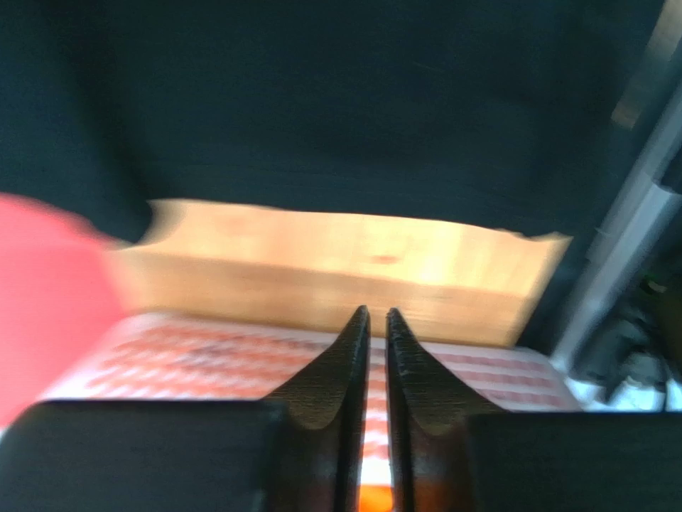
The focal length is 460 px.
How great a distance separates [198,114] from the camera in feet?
0.656

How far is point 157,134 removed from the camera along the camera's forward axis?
20.9 cm

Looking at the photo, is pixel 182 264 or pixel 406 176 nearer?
pixel 406 176

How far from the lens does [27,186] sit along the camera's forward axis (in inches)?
9.11

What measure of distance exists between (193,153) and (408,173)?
0.320ft

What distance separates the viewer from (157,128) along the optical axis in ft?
0.678

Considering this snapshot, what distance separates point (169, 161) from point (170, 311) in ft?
0.362

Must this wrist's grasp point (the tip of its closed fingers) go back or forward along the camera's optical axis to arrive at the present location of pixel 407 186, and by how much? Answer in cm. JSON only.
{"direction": "forward", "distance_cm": 6.6}

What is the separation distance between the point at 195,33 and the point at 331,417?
161 mm

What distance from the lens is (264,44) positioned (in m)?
0.177

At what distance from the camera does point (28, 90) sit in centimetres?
19.9

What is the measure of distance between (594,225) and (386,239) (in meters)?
0.112

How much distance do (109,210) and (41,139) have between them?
4.0cm

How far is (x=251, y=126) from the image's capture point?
201 millimetres

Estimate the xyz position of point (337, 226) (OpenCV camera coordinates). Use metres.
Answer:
(-0.001, -0.015, 0.235)

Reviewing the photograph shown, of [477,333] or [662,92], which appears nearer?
[662,92]

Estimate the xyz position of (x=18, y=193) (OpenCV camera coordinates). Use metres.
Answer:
(-0.155, -0.030, 0.235)

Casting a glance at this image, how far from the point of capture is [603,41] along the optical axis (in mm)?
161

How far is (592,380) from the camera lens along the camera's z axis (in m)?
0.291

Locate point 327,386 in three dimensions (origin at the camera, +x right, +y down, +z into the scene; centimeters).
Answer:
(-0.2, 2.4, 8.6)

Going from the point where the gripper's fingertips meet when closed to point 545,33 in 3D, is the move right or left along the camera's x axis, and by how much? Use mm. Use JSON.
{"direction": "right", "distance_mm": 63}

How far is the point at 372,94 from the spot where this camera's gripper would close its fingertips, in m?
0.093

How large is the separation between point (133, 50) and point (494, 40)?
0.138 m

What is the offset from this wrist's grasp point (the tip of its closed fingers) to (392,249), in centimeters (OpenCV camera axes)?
(1.6, -2.4, 9.4)

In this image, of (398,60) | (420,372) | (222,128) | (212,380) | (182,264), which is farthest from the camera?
(182,264)

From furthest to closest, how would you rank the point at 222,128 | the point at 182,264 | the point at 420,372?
the point at 182,264, the point at 222,128, the point at 420,372

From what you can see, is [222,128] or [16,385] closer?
[222,128]
